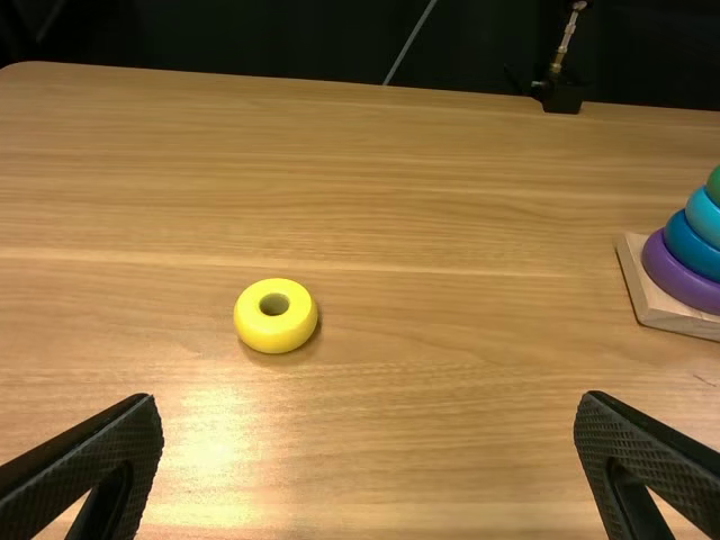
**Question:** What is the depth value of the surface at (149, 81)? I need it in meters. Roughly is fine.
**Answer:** 0.52

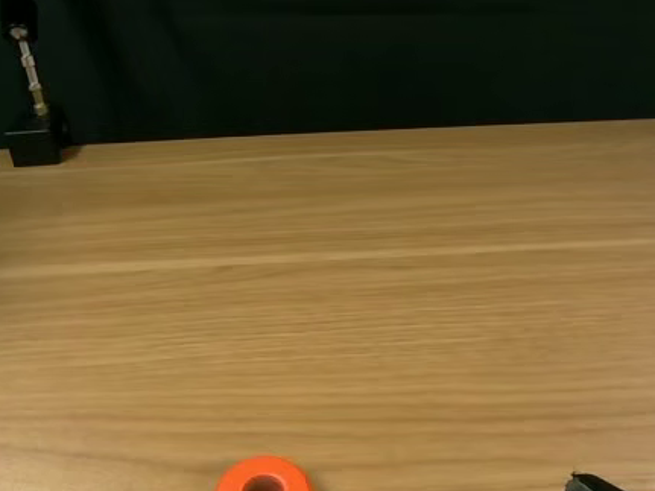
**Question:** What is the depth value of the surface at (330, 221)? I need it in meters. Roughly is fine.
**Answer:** 0.46

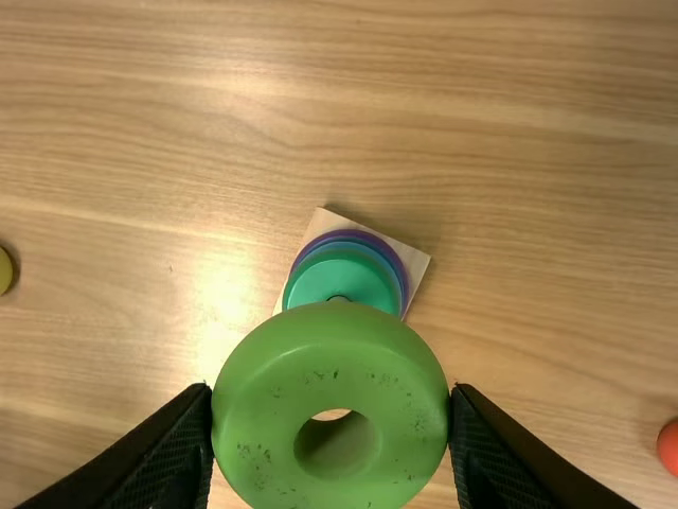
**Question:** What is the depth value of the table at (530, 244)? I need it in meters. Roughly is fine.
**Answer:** 0.28

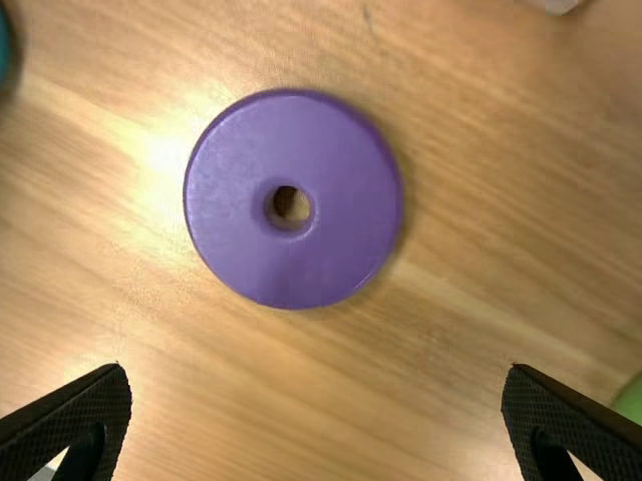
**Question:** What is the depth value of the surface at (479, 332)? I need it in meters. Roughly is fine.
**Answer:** 0.15

